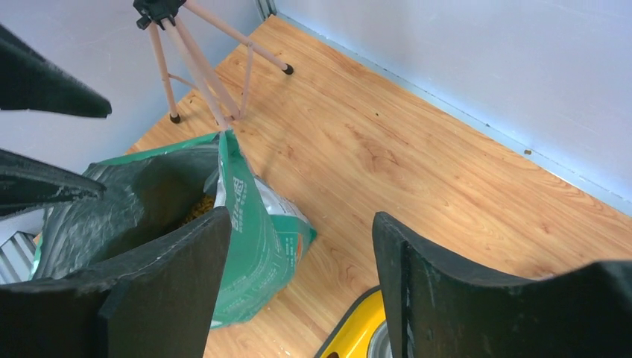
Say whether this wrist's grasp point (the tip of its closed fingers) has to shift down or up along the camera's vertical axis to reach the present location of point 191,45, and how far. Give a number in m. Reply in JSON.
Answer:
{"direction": "up", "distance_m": 0.203}

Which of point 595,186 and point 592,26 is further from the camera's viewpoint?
point 595,186

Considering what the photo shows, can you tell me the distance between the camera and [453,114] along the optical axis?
592 millimetres

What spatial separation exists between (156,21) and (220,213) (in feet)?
1.149

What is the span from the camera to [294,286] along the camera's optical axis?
1.707 ft

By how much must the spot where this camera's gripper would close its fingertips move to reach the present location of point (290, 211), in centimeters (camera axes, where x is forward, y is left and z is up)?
(25.5, 2.2, -2.5)

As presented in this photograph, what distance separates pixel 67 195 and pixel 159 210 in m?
0.108

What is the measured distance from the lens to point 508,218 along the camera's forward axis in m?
0.507

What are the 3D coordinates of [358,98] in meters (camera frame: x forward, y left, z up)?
(0.636, -0.090, 0.156)

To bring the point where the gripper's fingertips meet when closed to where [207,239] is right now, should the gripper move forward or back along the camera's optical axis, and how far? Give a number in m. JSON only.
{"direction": "back", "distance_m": 0.029}

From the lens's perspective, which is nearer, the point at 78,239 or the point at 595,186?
the point at 78,239

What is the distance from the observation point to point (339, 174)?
0.581m

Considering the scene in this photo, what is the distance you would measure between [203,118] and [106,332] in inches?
26.19

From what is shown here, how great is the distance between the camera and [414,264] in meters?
0.087

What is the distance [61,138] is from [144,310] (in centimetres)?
68.1

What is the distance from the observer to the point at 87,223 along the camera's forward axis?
0.231 meters

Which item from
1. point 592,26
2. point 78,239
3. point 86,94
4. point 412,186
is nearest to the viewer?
point 86,94

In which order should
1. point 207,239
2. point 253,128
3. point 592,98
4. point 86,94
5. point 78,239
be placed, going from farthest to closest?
1. point 253,128
2. point 592,98
3. point 78,239
4. point 86,94
5. point 207,239

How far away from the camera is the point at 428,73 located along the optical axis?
0.589 m

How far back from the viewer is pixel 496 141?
1.872 feet

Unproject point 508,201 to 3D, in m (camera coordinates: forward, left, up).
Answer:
(0.516, -0.319, -0.040)

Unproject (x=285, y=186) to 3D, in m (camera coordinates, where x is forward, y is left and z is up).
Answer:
(0.590, 0.050, -0.016)

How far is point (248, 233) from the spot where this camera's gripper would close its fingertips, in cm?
10.7

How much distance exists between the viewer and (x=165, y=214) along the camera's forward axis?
0.277 meters

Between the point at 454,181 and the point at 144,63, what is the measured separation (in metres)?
0.630

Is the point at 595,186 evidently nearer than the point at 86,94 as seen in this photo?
No
